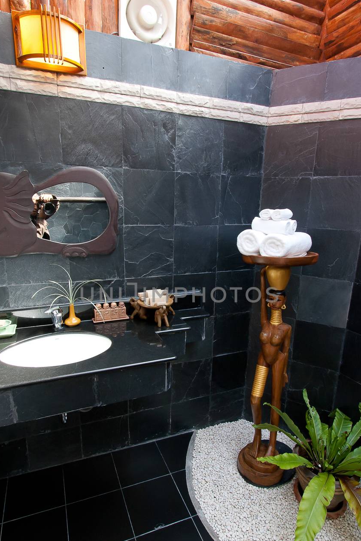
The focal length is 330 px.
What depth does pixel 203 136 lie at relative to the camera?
2260 millimetres

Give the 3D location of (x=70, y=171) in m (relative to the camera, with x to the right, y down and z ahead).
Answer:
(-0.63, -0.56, 1.95)

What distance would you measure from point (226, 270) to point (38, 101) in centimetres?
156

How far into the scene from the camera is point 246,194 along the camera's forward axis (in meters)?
2.45

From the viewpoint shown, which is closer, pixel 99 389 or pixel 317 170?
pixel 99 389

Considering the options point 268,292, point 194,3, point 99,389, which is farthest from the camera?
point 194,3

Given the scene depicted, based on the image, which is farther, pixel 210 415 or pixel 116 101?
pixel 210 415

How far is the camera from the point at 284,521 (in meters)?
1.81

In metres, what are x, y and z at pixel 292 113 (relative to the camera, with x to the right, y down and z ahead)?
(0.74, -1.03, 2.28)

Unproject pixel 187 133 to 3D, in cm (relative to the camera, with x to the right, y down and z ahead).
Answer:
(4, -88, 222)

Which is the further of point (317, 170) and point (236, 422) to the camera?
point (236, 422)

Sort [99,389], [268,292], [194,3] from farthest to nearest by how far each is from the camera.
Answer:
[194,3], [268,292], [99,389]

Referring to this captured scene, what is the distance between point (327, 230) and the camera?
2.23 metres

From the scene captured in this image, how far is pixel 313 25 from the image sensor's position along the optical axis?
2.71 meters

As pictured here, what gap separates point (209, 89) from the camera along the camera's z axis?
2.22 m

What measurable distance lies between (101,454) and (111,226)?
161 centimetres

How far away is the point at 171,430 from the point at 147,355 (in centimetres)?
119

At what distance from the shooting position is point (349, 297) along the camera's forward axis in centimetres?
219

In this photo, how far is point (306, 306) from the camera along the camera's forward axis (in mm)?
2344

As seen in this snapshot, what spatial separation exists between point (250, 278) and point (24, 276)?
62.3 inches

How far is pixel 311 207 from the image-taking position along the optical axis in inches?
89.2

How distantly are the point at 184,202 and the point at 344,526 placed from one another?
7.06ft

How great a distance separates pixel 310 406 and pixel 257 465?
524 mm
